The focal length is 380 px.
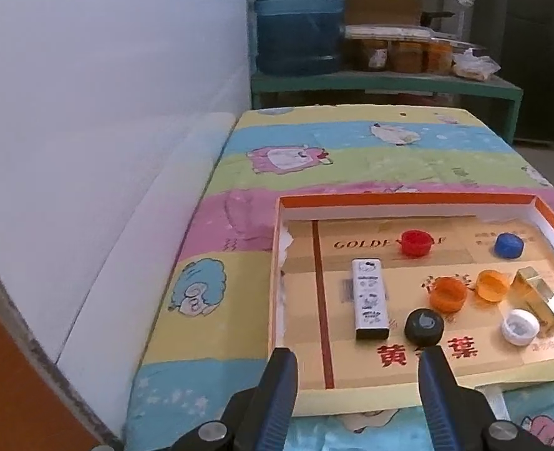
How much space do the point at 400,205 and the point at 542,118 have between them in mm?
2108

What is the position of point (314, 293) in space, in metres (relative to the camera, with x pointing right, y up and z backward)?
(0.031, -0.057, -0.314)

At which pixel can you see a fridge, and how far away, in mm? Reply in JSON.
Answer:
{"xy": [534, 28], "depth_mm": 1530}

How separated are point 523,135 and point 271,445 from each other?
7.822ft

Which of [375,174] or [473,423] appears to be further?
[375,174]

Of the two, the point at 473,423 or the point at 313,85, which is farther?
the point at 313,85

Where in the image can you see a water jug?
[299, 10]

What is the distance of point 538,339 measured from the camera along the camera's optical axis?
0.800ft

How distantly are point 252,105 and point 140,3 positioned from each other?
2.464ft

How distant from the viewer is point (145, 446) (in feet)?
0.705

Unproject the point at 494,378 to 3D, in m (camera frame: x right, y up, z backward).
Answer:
(0.134, -0.096, -0.199)

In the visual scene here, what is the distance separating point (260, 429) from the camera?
7.9 cm

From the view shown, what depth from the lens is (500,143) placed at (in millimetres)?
597

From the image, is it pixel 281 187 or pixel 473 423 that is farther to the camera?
pixel 281 187

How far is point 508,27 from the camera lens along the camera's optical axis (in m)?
1.556

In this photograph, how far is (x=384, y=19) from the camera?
3.370 feet

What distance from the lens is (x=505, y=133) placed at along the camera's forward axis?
1042 mm

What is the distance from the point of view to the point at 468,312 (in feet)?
0.914

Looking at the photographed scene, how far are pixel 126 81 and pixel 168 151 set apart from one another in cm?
11.3
